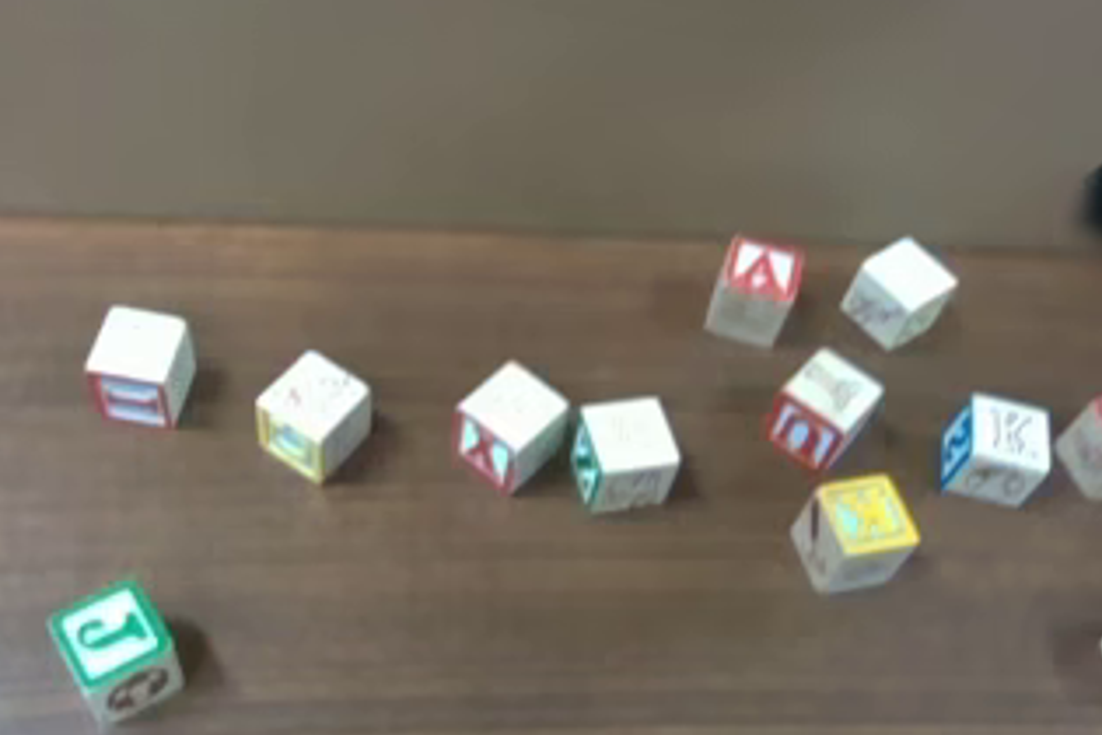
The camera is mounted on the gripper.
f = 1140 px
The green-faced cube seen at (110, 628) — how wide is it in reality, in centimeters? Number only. 3.0
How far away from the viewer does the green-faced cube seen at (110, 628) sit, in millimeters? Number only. 353
